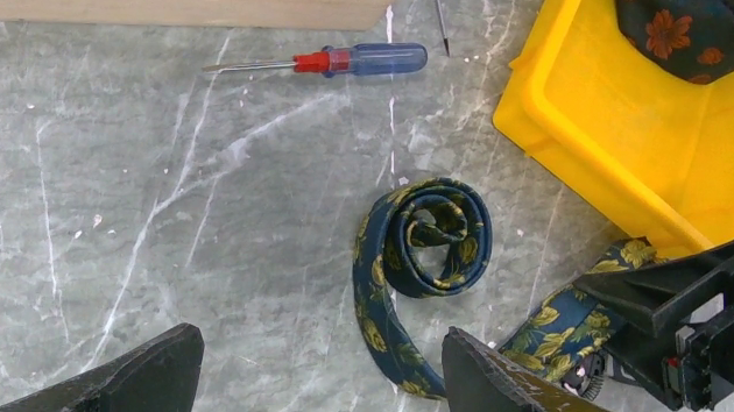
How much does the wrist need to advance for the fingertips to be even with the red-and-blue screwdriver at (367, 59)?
10.0 in
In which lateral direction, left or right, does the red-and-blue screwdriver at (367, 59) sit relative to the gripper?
right
